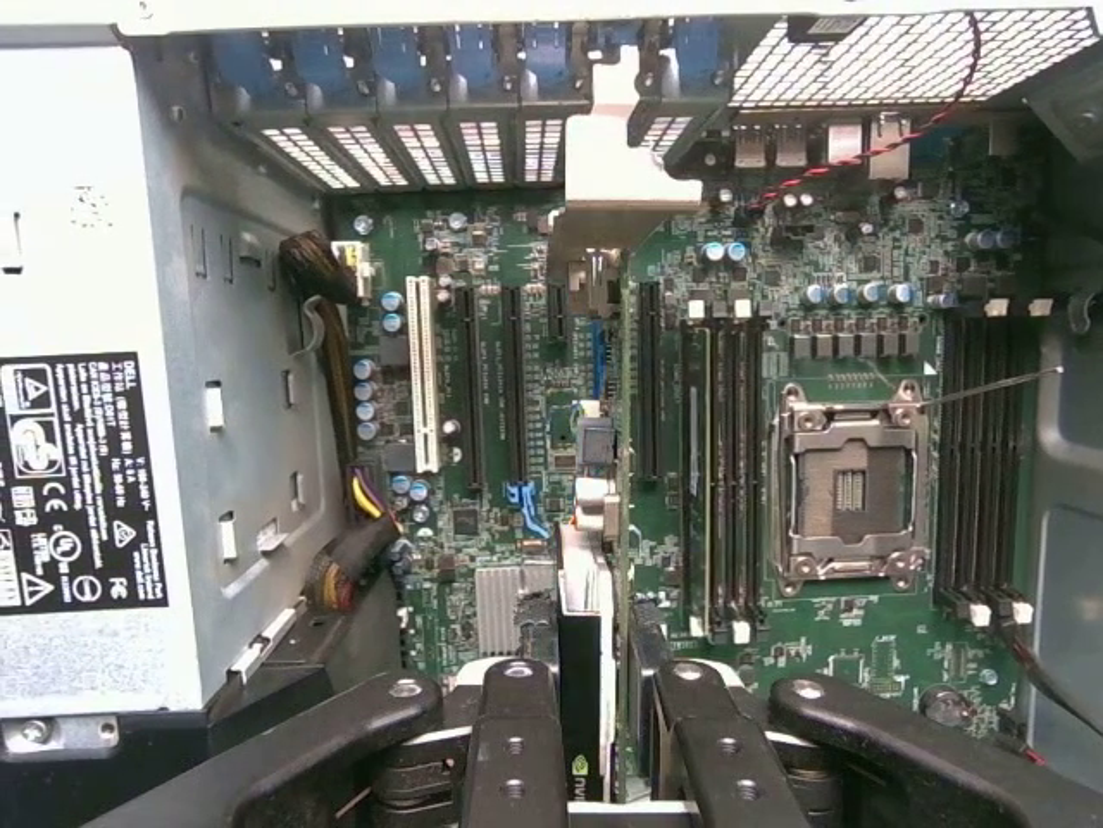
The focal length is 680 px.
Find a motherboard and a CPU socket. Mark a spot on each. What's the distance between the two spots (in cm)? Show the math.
Motherboard: pixel (824, 513), depth ≈ 32.0 cm
CPU socket: pixel (848, 457), depth ≈ 31.7 cm
Offset in the image plane ≈ 2.8 cm
Depth offset = 32.0 − 31.7 = 0.3 cm
Straight-line distance = √(offset in the image plane² + depth offset²) = √(2.8² + 0.3²) = 2.8 cm
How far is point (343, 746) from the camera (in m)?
0.086
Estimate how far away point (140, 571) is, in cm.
16.9
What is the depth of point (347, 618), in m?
0.242
